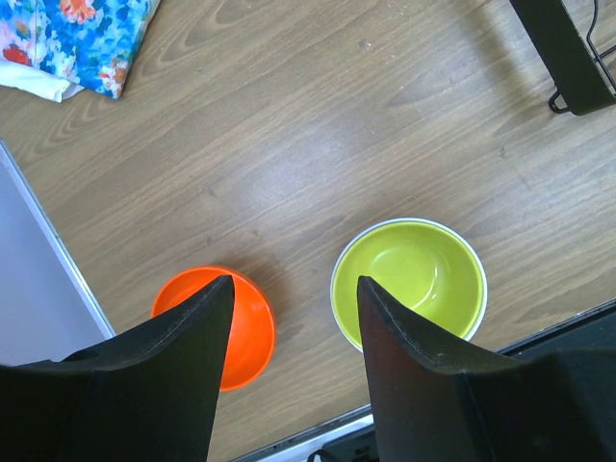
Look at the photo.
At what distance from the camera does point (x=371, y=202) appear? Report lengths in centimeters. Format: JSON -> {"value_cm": 34.6}
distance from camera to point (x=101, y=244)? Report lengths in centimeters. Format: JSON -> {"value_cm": 38.8}
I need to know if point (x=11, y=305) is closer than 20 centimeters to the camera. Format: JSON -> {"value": false}
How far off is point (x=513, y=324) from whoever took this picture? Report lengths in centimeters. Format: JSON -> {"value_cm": 34.5}
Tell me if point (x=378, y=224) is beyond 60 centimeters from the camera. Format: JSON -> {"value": false}
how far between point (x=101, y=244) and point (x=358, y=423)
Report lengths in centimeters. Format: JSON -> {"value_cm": 32.1}
